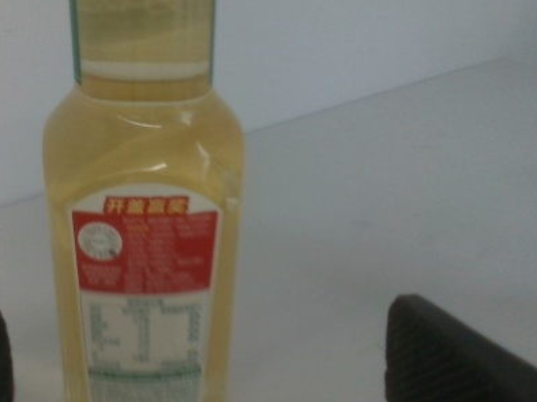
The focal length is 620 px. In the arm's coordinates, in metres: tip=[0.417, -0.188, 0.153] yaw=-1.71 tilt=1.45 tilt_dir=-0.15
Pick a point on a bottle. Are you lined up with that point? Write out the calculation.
Bottle: pixel (147, 218)
Where the gripper would land if it went straight down: below the image
Gap right in the image ≈ -0.013 m
Gap up in the image ≈ 0.061 m
Image right, in the arm's axes = (cos(yaw), sin(yaw)) = (cos(-1.71), sin(-1.71)) = (-0.139, -0.990)
Image up, in the arm's axes = (-sin(yaw), cos(yaw)) = (0.990, -0.139)
Move = gap right × image right + gap up × image up = -0.013 × (-0.139, -0.990) + 0.061 × (0.990, -0.139) = (0.062, 0.004) m
Target = tip + move = (0.417, -0.188) + (0.062, 0.004) = (0.479, -0.184) m
Distance to move = √(0.062² + 0.004²) = 0.062 m
Lined up (within 0.02 m)? 0.062 ≥ 0.02, so no
